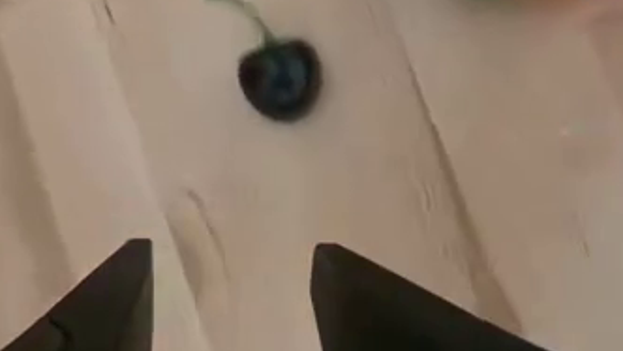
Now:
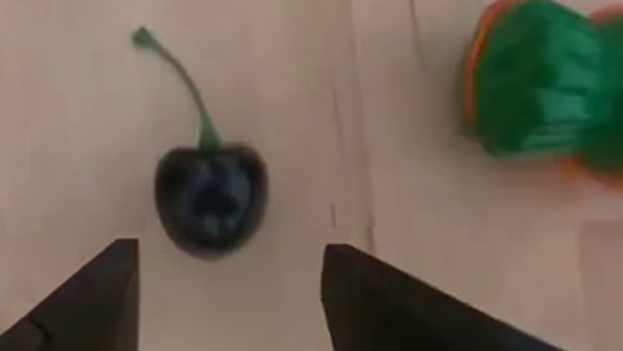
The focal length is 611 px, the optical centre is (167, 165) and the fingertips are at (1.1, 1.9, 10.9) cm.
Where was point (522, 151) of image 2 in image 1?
out of view
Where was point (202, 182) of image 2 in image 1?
[269, 67]
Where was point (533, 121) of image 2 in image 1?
out of view
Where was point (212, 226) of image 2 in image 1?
[285, 96]
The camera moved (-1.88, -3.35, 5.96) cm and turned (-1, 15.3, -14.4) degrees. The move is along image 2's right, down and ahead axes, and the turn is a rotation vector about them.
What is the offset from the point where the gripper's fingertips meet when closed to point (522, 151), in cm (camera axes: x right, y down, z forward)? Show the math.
Same point in image 1: out of view, so can't triangulate
Depth ≈ 11.6 cm
Right of the camera = (x − centre x) × depth / focal length = (522 − 167) × 11.6 / 611 = 6.7 cm
Down from the camera = (y − centre y) × depth / focal length = (151 − 165) × 11.6 / 611 = -0.3 cm
Offset = (right, down, depth) − fingertips = (6.7, -0.3, 11.6) − (1.1, 1.9, 10.9) = (5.6, -2.2, 0.7) cm
Between the fingers? no
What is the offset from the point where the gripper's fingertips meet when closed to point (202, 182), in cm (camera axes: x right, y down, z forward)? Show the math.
Same point in image 1: (269, 67)
Lens distortion: small
Without the rotation = (269, 67) rotated by (1, -15.3, 14.4) degrees = (129, 65)
Shift in y = 65 − 182 = -117 px
Pixels from centre = 65 − 165 = -100 px
Depth = (focal length × move down − pixels from centre × move ahead) / shift = (611 × (-3.35) − (-100) × 5.96) / (-117) = (-2046.85 − (-596)) / (-117) = -1450.85 / (-117) = 12.4 cm
Right of the camera = (x − centre x) × depth / focal length = (202 − 167) × 12.4 / 611 = 0.7 cm
Down from the camera = (y − centre y) × depth / focal length = (182 − 165) × 12.4 / 611 = 0.3 cm
Offset = (right, down, depth) − fingertips = (0.7, 0.3, 12.4) − (1.1, 1.9, 10.9) = (-0.4, -1.6, 1.5) cm
Between the fingers? no
